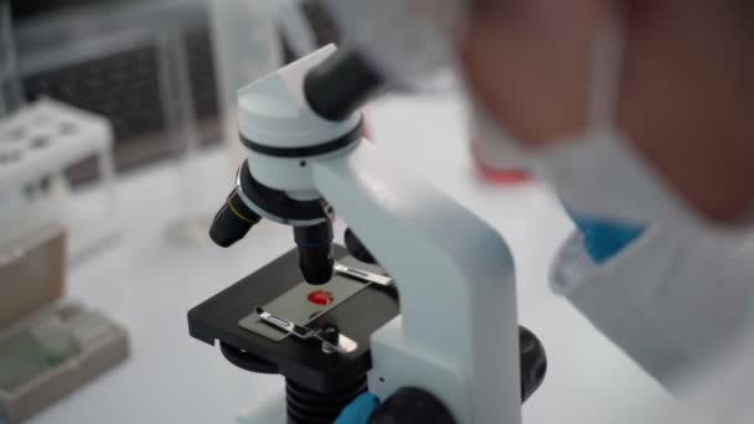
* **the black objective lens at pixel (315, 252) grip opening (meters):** 0.016
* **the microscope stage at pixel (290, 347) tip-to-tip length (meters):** 0.104
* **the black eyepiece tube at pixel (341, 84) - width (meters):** 0.026
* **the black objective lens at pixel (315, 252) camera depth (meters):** 0.766
